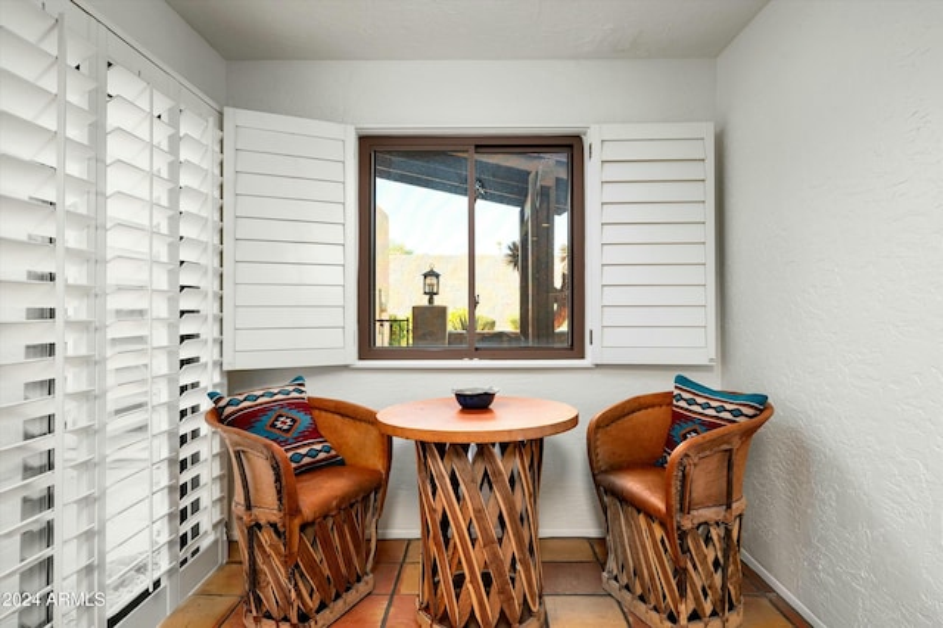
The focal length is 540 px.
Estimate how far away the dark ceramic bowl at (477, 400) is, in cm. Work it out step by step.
Endpoints: (453, 396), (496, 396)
Real size: about 17.7 cm
Size in the image = 496 - 453 = 43 px
Depth = focal length * real size / size in the image = 540 * 17.7 / 43 = 222.3 cm
